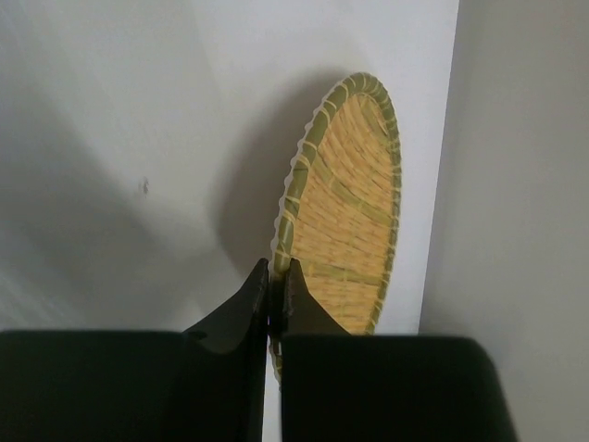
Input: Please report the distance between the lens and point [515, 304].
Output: Point [515, 304] sits about 18.6 inches away.
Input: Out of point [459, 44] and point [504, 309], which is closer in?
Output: Point [459, 44] is closer to the camera.
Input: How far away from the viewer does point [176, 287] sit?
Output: Somewhere near 5.8 inches.
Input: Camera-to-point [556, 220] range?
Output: Looks like 14.1 inches.
